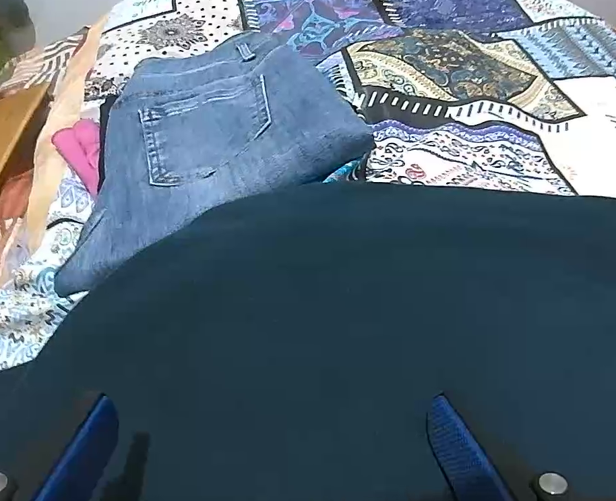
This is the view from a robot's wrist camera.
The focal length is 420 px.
How far away does the patchwork bed cover @ (608, 119) sit from the point where this was shot (centimeters)? Reply in plain English. Relative to the camera, the patchwork bed cover @ (608, 119) sits at a depth of 31.5 cm.
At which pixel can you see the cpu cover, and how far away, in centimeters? I can't see the cpu cover here.
